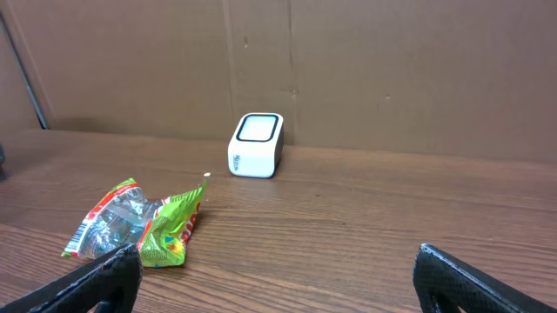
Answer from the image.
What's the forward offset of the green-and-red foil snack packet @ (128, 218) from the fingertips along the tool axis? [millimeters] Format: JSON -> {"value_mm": 227}
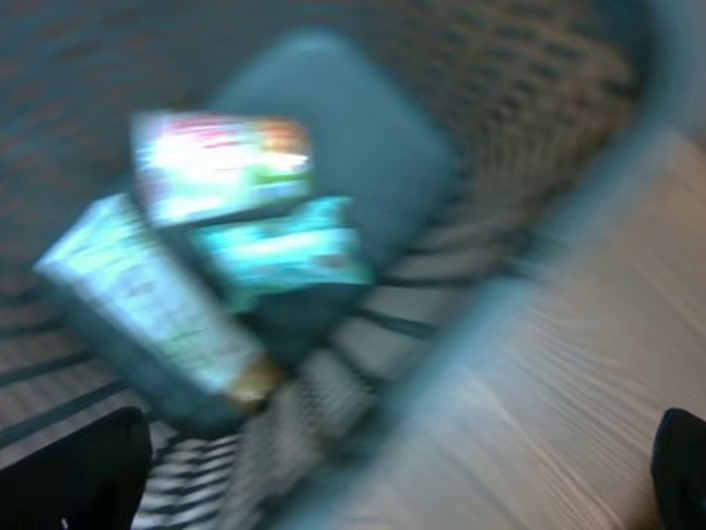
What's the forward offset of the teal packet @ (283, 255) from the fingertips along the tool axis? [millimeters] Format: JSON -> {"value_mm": 294}
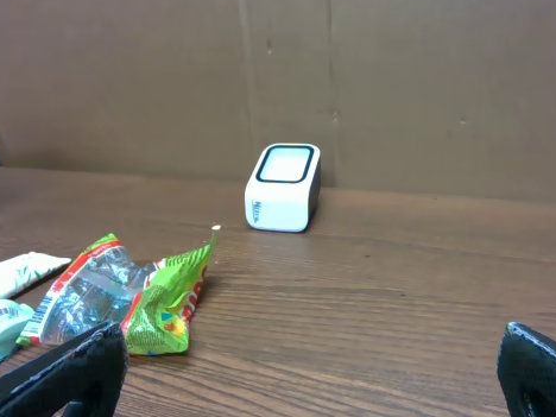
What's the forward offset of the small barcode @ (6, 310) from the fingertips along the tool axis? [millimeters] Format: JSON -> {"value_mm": 201}
